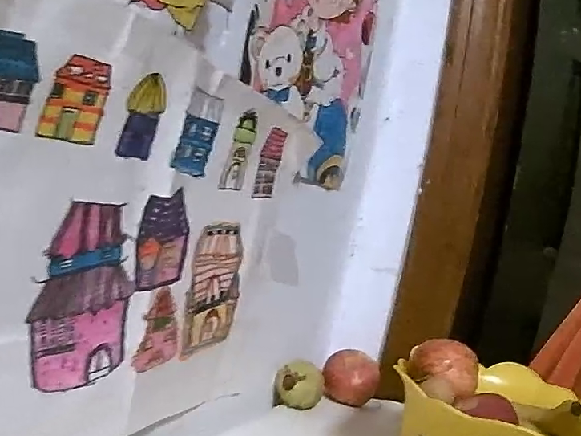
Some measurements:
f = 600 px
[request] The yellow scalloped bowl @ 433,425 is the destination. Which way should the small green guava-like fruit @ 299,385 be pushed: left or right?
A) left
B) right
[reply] B
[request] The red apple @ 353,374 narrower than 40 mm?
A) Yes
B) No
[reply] B
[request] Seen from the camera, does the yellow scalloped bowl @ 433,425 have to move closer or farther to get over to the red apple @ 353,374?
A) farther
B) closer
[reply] A
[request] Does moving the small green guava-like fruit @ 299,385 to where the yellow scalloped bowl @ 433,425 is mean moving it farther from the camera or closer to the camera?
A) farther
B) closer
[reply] B
